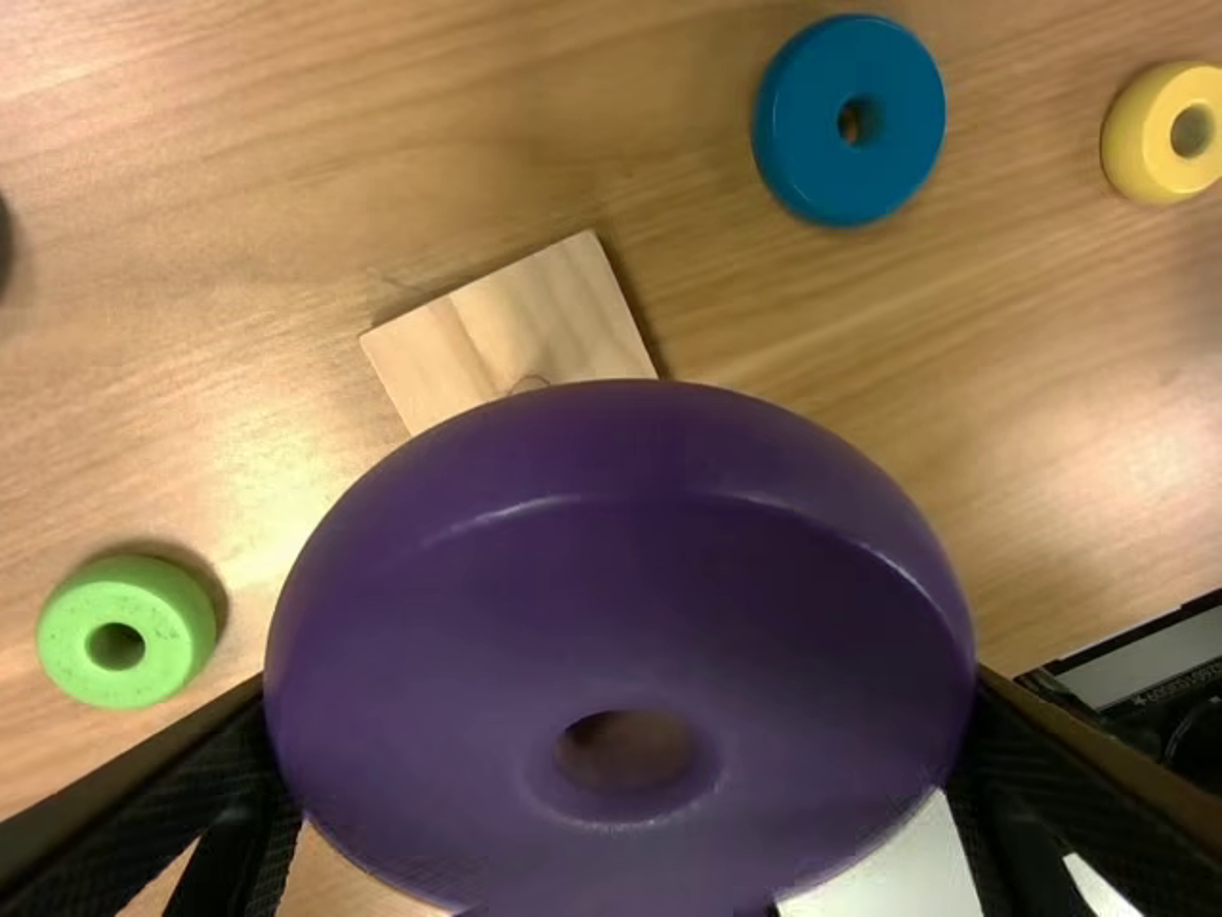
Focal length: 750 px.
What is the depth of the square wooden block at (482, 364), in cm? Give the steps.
Real size ~ 8.3 cm
Endpoints: (394, 403), (625, 302)
Size in the image = sqrt((625 - 394)**2 + (403 - 302)**2) = 252 px
Depth = focal length * real size / size in the image = 750 * 8.3 / 252 = 24.7 cm
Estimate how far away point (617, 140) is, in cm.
25.4
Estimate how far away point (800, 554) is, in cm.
6.8
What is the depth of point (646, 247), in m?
0.265
